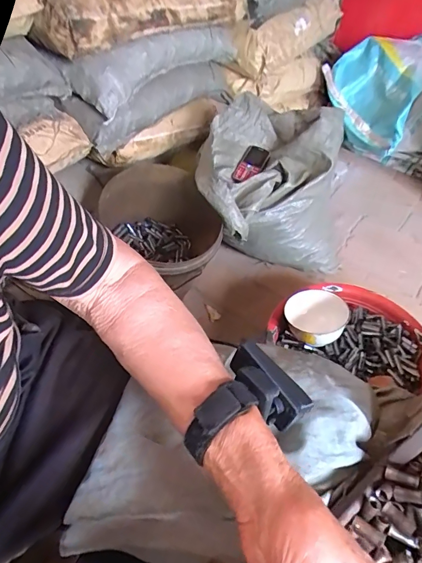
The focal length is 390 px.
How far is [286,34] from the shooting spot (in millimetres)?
1060

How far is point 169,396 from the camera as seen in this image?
296mm

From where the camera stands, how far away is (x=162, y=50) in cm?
84.6

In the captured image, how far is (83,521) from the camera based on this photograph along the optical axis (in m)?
0.340

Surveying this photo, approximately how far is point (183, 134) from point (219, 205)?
32.4 centimetres

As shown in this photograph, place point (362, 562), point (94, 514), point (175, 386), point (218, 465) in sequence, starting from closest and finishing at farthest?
point (362, 562) → point (218, 465) → point (175, 386) → point (94, 514)

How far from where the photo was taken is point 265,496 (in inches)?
9.27

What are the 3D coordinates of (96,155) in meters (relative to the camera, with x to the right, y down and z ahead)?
(-0.265, -0.291, 0.898)

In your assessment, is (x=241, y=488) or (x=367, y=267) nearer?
(x=241, y=488)

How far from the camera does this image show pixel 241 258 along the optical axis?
43.11 inches

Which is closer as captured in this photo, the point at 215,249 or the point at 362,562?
the point at 362,562

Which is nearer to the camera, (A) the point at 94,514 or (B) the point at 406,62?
(A) the point at 94,514

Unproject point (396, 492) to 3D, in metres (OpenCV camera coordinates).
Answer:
(0.150, 0.170, 0.314)

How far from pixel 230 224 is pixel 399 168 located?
91.6cm

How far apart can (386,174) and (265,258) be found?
64.2cm

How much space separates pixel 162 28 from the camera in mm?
808

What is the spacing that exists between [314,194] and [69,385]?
0.702m

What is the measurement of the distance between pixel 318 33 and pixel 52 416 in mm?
1170

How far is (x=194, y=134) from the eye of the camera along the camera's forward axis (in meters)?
1.047

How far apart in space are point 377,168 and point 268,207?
720 mm

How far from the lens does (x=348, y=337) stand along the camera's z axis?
83.9 cm

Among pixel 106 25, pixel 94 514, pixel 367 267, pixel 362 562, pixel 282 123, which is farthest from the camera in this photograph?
pixel 367 267

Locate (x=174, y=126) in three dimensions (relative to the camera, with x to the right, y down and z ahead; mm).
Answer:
(-93, -395, 987)
